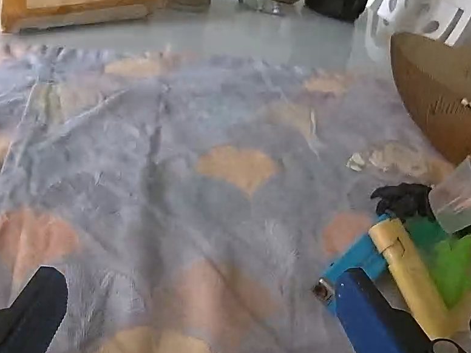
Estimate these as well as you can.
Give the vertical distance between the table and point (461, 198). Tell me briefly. It's 4.9cm up.
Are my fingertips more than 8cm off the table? no
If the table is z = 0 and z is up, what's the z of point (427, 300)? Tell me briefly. It's 1.6cm up.
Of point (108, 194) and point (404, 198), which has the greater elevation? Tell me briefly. It's point (404, 198).
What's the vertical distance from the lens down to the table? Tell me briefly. The camera is at 15.0cm.
